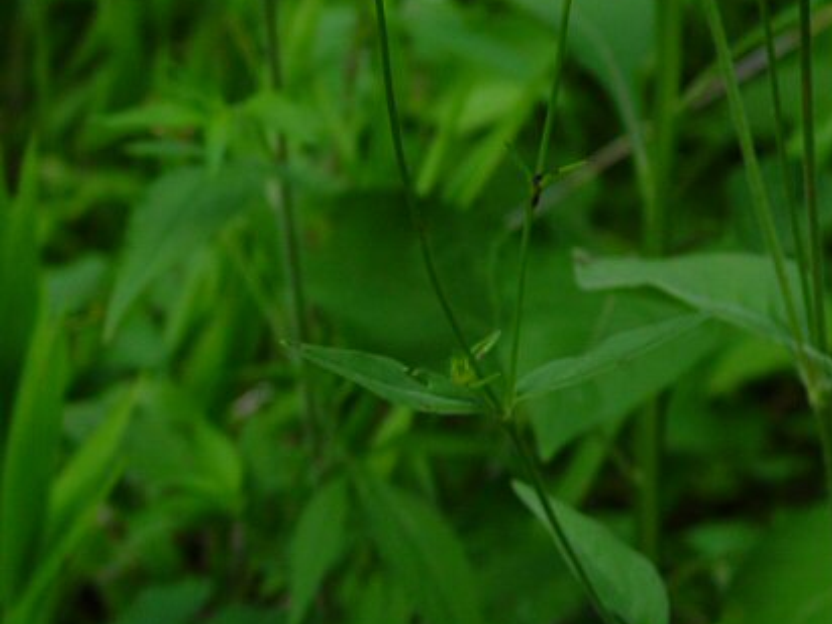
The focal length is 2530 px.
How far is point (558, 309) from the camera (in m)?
0.641
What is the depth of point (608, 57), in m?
0.729
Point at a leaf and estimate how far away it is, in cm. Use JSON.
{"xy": [433, 580], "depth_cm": 63.8}
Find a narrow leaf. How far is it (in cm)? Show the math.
Position in the image: (392, 380)
Edge pixels: (293, 346), (481, 408)
Size in the image = sqrt((481 - 293)^2 + (408 - 346)^2) = 198 px
Physical size: about 3.9 cm
Depth = focal length * physical size / size in the image = 2530 * 3.9 / 198 = 49.8 cm
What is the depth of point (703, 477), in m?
0.798
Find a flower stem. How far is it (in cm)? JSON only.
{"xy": [556, 83], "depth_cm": 46.6}
